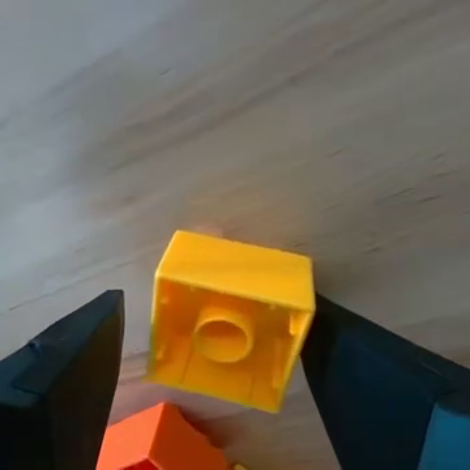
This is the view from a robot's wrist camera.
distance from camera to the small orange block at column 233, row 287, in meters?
roughly 0.084 m
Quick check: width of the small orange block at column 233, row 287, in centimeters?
roughly 3.1 cm
